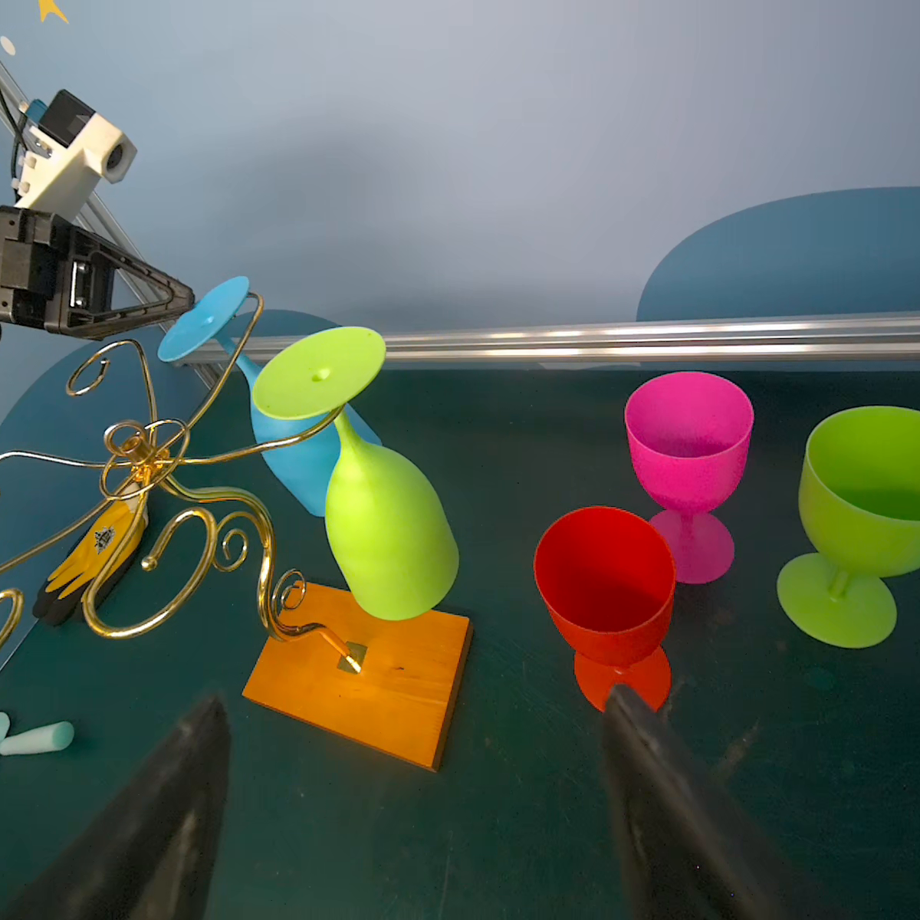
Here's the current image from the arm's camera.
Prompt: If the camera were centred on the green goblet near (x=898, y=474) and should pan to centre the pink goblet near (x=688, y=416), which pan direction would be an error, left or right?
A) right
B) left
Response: A)

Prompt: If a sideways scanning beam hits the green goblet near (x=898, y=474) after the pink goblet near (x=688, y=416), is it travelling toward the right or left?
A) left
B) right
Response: B)

